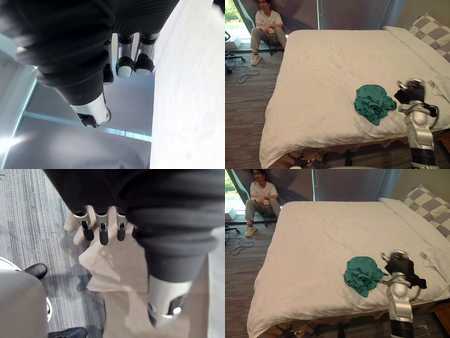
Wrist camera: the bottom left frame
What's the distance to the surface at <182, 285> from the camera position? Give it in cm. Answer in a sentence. The surface at <182, 285> lies at roughly 6.3 cm from the camera.
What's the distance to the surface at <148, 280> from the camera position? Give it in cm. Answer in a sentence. The surface at <148, 280> lies at roughly 7.4 cm from the camera.
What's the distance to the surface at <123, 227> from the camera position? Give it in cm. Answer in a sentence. The surface at <123, 227> lies at roughly 14.2 cm from the camera.
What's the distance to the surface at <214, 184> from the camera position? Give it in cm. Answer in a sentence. The surface at <214, 184> lies at roughly 4.0 cm from the camera.
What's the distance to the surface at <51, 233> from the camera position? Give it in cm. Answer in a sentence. The surface at <51, 233> lies at roughly 55.8 cm from the camera.
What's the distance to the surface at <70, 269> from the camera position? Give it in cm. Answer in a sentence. The surface at <70, 269> lies at roughly 58.0 cm from the camera.
